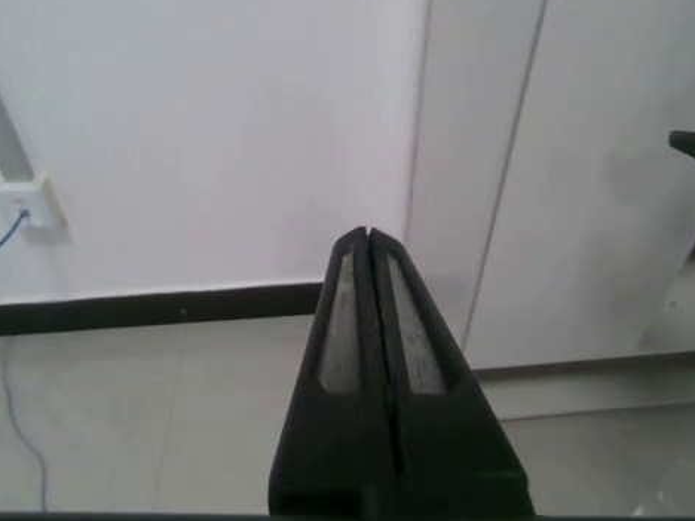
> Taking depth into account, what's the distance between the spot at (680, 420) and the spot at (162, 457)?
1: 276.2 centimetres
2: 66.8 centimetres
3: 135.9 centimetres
2
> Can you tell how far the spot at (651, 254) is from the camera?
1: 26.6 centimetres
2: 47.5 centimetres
2
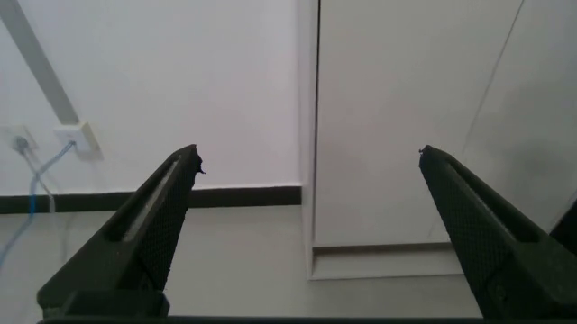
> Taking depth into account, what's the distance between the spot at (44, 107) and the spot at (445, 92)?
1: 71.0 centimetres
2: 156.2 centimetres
1
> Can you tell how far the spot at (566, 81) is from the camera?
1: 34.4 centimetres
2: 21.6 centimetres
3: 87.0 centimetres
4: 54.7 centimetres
1
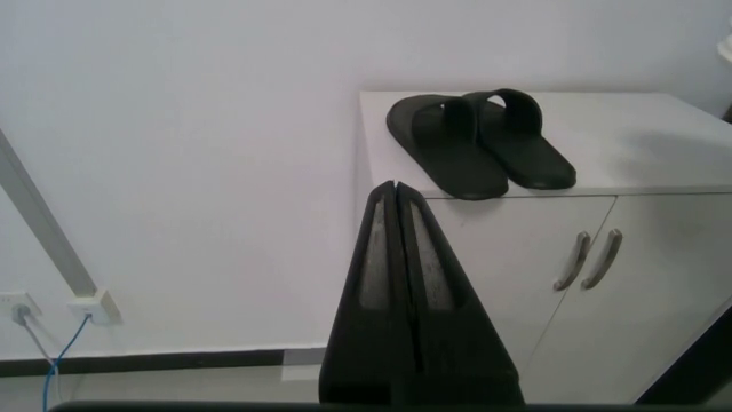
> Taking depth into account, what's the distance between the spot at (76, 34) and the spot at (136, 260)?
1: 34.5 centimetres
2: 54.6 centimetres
1
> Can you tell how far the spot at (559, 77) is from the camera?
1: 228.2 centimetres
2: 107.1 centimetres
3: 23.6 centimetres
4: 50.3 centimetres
4
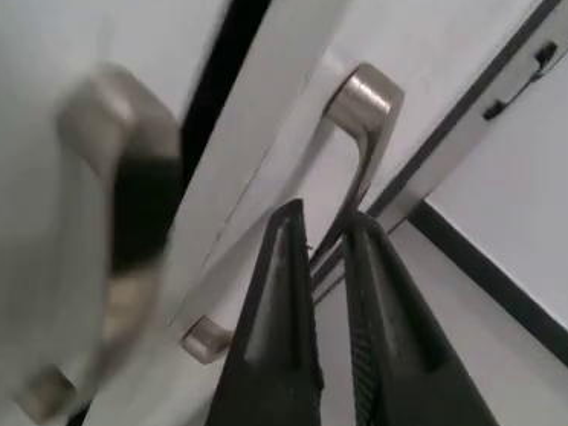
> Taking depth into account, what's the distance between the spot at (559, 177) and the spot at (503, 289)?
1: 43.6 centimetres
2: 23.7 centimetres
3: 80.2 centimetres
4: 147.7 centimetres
2
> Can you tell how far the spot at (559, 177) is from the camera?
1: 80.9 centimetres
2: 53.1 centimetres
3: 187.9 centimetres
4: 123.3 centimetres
1
